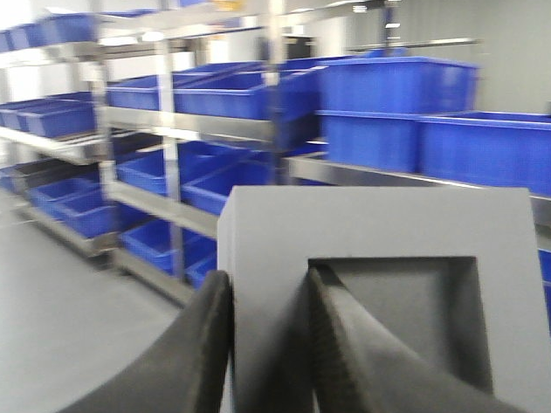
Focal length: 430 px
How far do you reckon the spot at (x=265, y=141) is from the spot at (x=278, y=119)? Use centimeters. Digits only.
10
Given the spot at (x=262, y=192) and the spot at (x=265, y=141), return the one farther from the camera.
spot at (x=265, y=141)
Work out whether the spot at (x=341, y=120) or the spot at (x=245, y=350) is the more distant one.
spot at (x=341, y=120)
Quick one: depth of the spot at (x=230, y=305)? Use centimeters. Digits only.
11
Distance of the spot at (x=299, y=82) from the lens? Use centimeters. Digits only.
145
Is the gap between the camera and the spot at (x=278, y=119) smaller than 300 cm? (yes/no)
Yes
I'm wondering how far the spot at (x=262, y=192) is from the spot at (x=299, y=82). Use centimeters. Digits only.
140
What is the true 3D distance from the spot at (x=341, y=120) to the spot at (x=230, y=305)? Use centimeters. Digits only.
127
